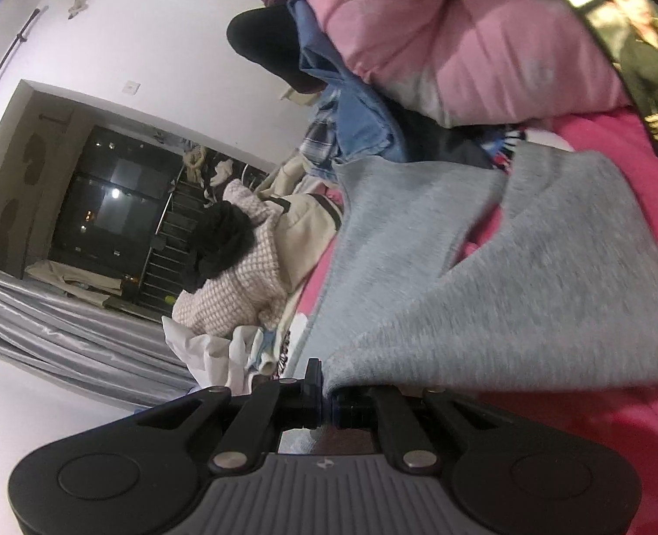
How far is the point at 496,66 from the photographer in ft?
0.639

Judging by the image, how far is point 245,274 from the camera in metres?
0.559

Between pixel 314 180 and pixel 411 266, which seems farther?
pixel 314 180

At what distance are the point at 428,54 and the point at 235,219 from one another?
0.459 metres

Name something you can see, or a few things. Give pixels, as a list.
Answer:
- blanket (643, 454)

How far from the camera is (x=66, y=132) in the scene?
218.5 centimetres

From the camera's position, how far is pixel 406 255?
335mm

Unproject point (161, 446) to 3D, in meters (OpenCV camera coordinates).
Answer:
(-0.034, 0.035, 0.052)

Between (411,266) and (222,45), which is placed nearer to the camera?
(411,266)

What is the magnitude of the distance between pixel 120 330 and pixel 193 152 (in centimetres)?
127.1

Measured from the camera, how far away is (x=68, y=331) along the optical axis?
1.399 m

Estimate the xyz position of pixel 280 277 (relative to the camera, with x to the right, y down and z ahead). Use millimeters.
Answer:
(-85, 18, 568)

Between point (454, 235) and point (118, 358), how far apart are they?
191.2cm

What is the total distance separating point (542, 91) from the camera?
18.8 cm

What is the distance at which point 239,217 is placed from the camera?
59.5 cm

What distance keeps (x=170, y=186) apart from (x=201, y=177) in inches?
51.13

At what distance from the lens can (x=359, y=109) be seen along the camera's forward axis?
14.96 inches

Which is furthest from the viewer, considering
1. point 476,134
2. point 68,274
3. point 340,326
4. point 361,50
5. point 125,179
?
point 125,179
